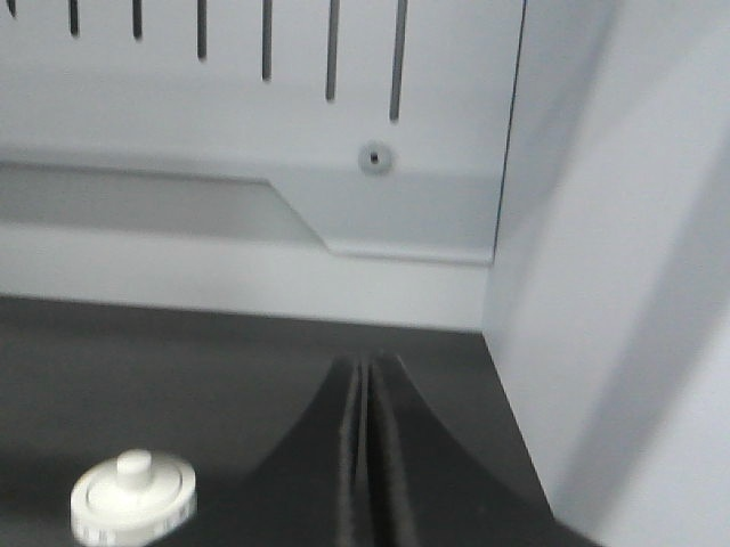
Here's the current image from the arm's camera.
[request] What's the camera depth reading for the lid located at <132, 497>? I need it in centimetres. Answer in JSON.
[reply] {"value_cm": 38.8}
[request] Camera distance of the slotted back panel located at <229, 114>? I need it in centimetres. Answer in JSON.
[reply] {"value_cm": 85.8}
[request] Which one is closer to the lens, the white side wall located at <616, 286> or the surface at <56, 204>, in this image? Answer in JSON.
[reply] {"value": "white side wall located at <616, 286>"}
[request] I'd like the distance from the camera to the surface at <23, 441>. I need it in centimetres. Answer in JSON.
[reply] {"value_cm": 58.2}
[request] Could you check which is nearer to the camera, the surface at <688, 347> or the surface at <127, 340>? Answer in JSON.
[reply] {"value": "surface at <688, 347>"}
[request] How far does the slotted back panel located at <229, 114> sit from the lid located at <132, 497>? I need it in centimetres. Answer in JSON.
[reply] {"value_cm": 60.6}
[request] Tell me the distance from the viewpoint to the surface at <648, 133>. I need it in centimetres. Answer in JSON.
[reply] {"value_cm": 41.0}
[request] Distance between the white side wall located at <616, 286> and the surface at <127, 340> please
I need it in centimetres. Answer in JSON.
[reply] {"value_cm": 69.5}
